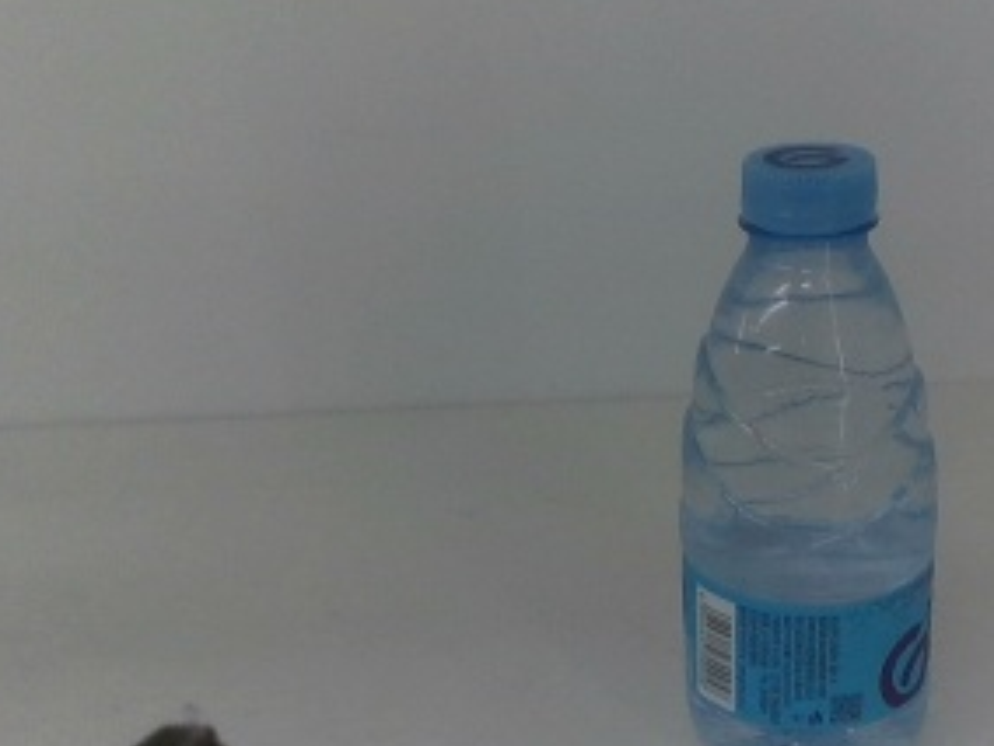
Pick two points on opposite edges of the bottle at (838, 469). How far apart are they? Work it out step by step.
True span ~ 6.3 cm
Edge pixels: (684, 469), (932, 469)
Apparent span = 932 - 684 = 248 px
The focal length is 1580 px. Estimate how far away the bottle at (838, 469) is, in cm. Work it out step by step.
Distance from the camera = focal length * true span / apparent span = 1580 * 6.3 / 248 = 40.1 cm
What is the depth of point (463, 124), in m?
0.604
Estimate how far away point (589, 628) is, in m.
0.506
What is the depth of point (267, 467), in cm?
61.0
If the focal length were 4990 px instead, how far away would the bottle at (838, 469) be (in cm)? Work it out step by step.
Distance from the camera = focal length * true span / apparent span = 4990 * 6.3 / 248 = 126.8 cm
